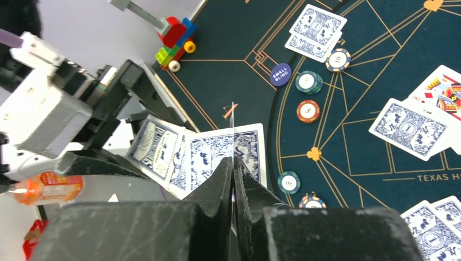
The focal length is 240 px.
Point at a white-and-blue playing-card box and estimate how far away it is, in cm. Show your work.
Position in the image: (156, 144)
Endpoints: (145, 174), (165, 122)
Size in the image = sqrt((165 - 145)**2 + (174 - 122)**2) = 56 px
Actual size ~ 6.4 cm
Distance = focal length * actual size / size in the image = 240 * 6.4 / 56 = 27.4 cm
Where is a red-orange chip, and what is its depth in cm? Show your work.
Position in the image: (307, 111)
Endpoints: (297, 111), (319, 111)
Size in the image = 319 - 297 = 22 px
Actual size ~ 4.0 cm
Distance = focal length * actual size / size in the image = 240 * 4.0 / 22 = 43.6 cm
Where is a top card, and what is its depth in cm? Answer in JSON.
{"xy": [317, 24], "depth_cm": 44.7}
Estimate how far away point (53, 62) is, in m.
0.142
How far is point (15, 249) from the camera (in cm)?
200.7
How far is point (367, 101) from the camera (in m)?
0.390
